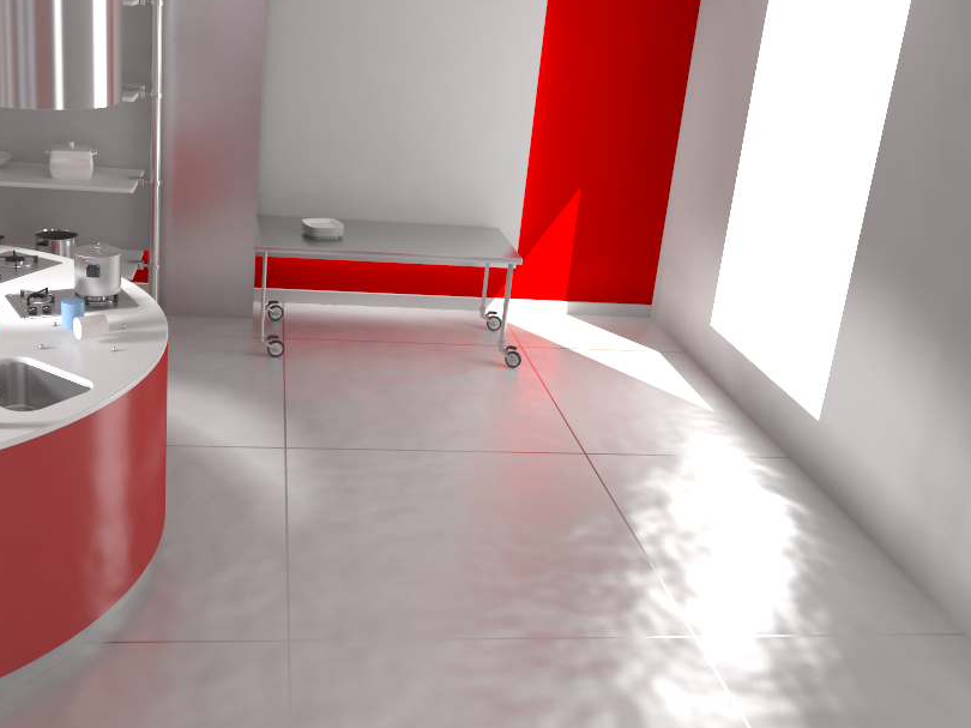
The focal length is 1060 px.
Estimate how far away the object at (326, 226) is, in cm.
630.3
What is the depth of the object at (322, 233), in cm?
631.5
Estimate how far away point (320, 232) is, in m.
6.302
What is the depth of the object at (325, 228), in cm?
630.6
